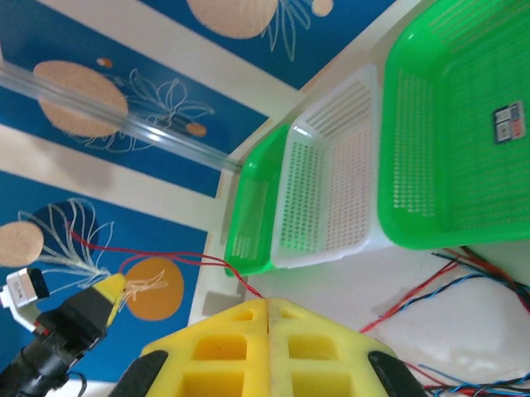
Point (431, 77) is 2.2 centimetres above the tabletop.
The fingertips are 37.2 centimetres off the tabletop.
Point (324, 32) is 18.0 centimetres above the tabletop.
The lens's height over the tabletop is 42.3 centimetres.
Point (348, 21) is 15.9 centimetres above the tabletop.
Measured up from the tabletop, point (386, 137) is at 9.7 centimetres.
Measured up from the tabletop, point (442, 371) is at 0.0 centimetres.
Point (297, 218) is 6.7 centimetres above the tabletop.
